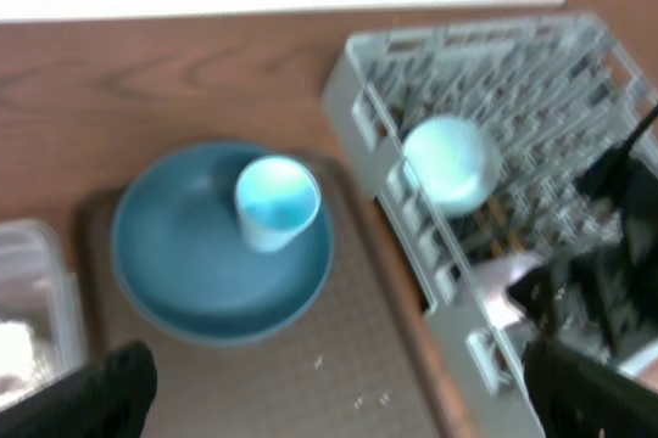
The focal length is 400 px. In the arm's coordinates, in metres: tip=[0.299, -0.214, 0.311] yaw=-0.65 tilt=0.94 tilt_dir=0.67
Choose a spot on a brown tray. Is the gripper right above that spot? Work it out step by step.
Brown tray: at (332, 381)
Spot straight below the gripper: (224, 393)
Gap right in the image: about 0.103 m
Gap up in the image: about 0.013 m
Image right, in the arm's axes = (cos(yaw), sin(yaw)) = (cos(-0.65), sin(-0.65)) = (0.796, -0.605)
Image up, in the arm's axes = (-sin(yaw), cos(yaw)) = (0.605, 0.796)
Move = gap right * image right + gap up * image up = 0.103 * (0.796, -0.605) + 0.013 * (0.605, 0.796) = (0.090, -0.052) m
New position = tip + move = (0.299, -0.214) + (0.090, -0.052) = (0.389, -0.266) m
Length of the move = sqrt(0.090^2 + (-0.052)^2) = 0.104 m
Lined up (within 0.02 m)? 0.104 >= 0.02, so no
